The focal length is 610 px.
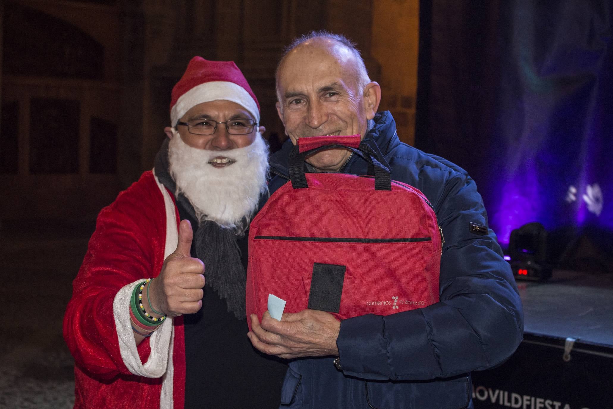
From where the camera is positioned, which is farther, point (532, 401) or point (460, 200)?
point (532, 401)

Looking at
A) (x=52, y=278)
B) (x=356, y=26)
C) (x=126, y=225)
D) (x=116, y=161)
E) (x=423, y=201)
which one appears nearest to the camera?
(x=423, y=201)

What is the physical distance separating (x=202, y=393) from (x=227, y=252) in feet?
1.42

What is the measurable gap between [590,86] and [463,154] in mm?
713

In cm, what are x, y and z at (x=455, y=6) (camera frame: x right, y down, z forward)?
(79, -105, 321)

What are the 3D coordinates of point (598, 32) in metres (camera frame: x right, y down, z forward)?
(1.38, -0.81, 2.87)

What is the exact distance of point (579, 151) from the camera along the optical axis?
9.87 feet

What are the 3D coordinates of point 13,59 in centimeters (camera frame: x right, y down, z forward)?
(-534, -264, 1103)

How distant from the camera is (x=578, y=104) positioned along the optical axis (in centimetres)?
300

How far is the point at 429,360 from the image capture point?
135 centimetres

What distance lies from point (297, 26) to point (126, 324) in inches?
289

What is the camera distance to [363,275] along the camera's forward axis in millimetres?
1438

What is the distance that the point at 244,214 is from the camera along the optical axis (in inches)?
81.0

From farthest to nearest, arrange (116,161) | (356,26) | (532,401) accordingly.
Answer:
(116,161), (356,26), (532,401)

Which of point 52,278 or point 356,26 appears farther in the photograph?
point 356,26

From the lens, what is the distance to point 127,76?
36.1 feet

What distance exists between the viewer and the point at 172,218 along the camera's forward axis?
74.4 inches

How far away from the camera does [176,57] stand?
31.5ft

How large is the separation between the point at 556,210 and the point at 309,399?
2.09 metres

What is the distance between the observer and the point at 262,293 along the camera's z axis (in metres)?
1.50

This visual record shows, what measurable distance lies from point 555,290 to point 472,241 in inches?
62.5

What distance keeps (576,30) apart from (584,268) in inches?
46.9

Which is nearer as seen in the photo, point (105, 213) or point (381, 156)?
point (381, 156)
